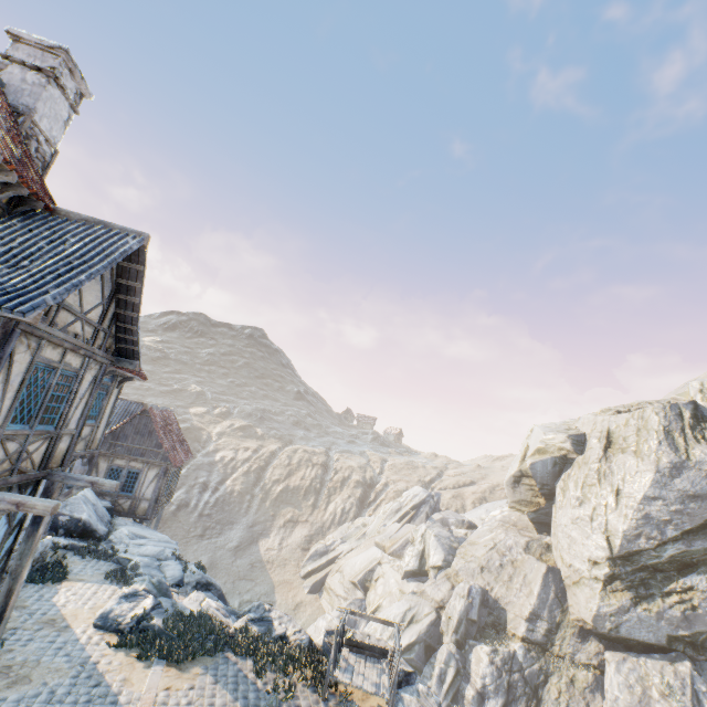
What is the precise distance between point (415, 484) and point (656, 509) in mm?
39610

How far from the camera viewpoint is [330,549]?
3994 centimetres

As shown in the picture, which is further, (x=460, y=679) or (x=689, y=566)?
(x=460, y=679)

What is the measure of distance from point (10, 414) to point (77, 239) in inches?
152

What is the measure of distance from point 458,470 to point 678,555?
163ft

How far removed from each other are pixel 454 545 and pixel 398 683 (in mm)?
25273

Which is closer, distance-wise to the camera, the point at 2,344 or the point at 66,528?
the point at 2,344

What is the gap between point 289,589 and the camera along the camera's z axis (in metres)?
34.4

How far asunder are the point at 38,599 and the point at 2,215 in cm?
1071

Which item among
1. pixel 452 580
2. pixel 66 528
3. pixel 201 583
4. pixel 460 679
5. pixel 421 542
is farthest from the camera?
pixel 421 542

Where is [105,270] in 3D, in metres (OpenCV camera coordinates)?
(-5.23, -1.76, 7.45)

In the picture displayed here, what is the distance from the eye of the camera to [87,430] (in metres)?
12.0

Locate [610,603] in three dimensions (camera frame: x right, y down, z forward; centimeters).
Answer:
(1469, 1431, 2022)

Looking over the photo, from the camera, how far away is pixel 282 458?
58719 mm

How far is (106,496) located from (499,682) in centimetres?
2508

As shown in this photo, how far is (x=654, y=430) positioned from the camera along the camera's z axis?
22.3 meters

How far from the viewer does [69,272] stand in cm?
696

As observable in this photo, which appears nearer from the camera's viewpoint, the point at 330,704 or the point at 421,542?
the point at 330,704

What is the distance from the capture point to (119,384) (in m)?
13.3

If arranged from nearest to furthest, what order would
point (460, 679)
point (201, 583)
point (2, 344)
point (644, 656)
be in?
point (2, 344)
point (201, 583)
point (644, 656)
point (460, 679)

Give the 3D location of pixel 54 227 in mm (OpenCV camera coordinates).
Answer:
(-6726, -2847, 7957)

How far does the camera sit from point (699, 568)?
61.4 feet

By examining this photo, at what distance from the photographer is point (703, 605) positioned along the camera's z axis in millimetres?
18016
